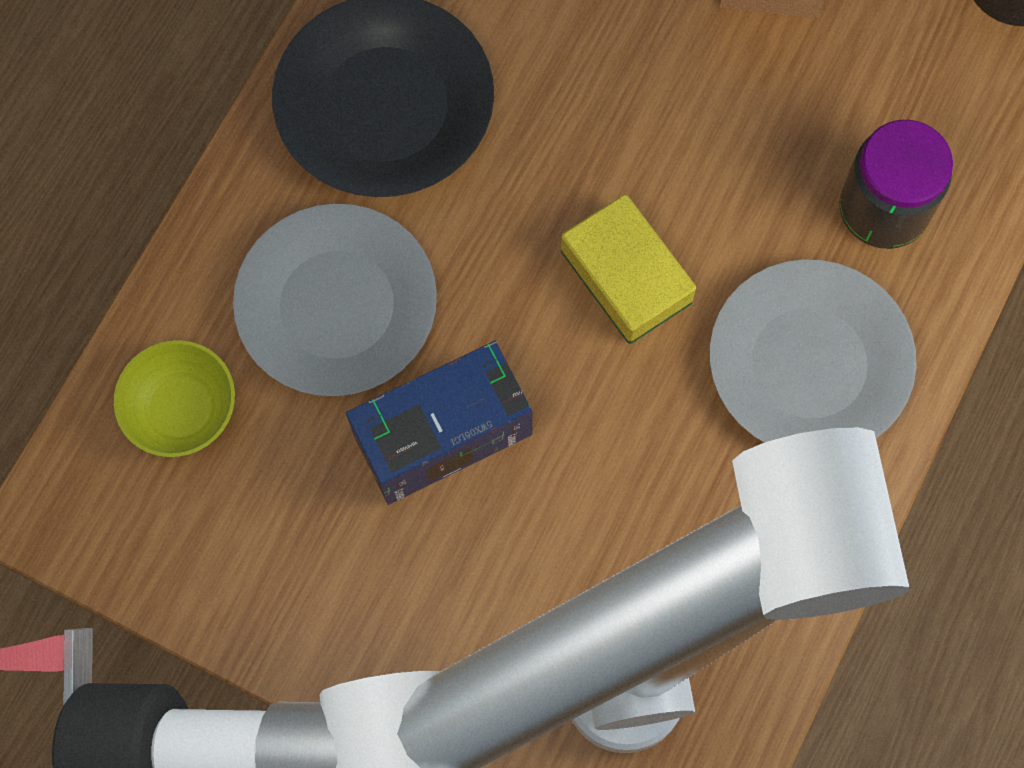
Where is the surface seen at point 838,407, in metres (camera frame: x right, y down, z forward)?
(0.270, 0.019, 1.507)

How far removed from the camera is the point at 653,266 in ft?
4.945

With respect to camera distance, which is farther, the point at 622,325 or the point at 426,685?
the point at 622,325

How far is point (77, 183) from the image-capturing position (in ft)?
7.677

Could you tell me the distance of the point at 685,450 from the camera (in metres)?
1.502

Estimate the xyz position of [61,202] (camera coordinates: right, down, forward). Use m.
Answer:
(-0.577, -0.233, 2.333)

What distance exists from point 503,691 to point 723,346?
632mm

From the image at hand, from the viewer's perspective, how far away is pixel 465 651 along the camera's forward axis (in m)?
1.457

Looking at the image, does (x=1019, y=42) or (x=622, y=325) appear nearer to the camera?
(x=622, y=325)

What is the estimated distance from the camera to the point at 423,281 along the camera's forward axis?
60.23 inches

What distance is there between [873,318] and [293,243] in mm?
492

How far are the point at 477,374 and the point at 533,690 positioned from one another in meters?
0.543

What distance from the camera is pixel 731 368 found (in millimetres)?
1508

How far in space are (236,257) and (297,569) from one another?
277 mm

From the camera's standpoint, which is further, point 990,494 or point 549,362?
point 990,494

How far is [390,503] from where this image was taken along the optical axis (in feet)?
4.884

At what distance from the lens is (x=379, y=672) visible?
145.3cm

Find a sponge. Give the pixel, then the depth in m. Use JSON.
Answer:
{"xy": [627, 268], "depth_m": 1.507}
